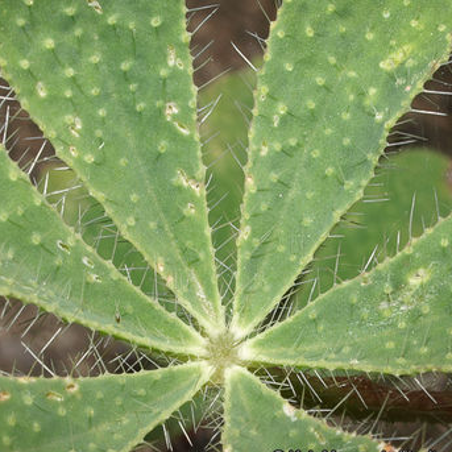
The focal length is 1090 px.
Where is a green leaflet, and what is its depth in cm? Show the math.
Pixel: (226, 165)
Edge pixels: (226, 305), (228, 75)
Span in the image = √((228 − 226)² + (305 − 75)²) = 230 px
Real span ≈ 1.7 cm
Depth = focal length × real span / span in the image = 1090 × 1.7 / 230 = 8.1 cm
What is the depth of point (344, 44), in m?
0.060
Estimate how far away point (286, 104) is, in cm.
6.1
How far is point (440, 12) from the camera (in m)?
0.060
